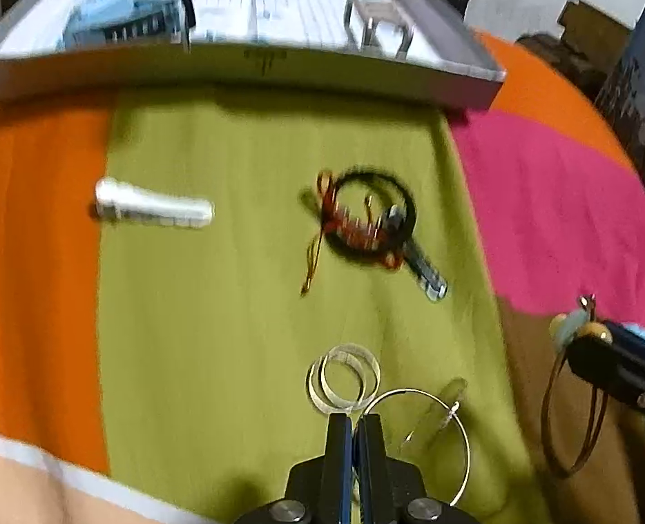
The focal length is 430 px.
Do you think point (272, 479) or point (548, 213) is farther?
point (548, 213)

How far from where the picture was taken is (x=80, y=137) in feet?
0.645

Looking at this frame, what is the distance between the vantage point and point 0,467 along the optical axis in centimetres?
12.0

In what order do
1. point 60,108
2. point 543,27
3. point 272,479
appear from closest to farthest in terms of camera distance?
point 272,479, point 60,108, point 543,27

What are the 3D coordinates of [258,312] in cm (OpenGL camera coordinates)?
(-2.9, -2.2, -19.0)

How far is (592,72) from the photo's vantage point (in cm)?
105.8

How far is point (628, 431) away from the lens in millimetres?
208

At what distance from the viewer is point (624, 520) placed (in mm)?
169

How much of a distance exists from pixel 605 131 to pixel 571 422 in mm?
344

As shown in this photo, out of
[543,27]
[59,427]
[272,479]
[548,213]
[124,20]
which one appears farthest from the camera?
[543,27]

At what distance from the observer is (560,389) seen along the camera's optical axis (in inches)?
8.68

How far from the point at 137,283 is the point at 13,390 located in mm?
74

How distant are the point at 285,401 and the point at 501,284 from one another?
0.486 ft

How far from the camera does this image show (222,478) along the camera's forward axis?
0.141 m

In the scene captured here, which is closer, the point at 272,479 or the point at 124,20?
the point at 272,479

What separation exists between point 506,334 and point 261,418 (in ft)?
0.484

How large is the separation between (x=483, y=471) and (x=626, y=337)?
0.095 m

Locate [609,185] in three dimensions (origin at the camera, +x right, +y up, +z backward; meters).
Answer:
(0.260, 0.080, -0.323)

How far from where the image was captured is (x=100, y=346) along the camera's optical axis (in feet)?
0.487

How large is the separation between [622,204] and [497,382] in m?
0.247

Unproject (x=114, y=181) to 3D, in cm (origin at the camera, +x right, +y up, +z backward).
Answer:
(-10.2, 4.2, -18.9)

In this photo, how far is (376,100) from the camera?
10.40 inches
